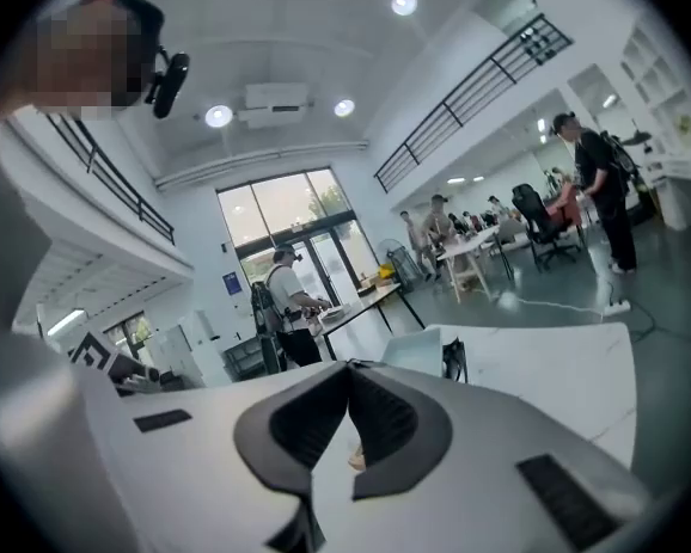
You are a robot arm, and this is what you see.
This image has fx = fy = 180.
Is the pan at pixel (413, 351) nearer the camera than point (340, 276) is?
Yes.
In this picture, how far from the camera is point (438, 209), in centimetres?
254.6 centimetres.
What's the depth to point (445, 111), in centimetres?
271.9 centimetres.
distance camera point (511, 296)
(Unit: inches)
67.3 inches.
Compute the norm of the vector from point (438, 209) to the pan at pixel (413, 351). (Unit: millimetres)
2746 millimetres.
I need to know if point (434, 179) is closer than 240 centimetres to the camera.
No.
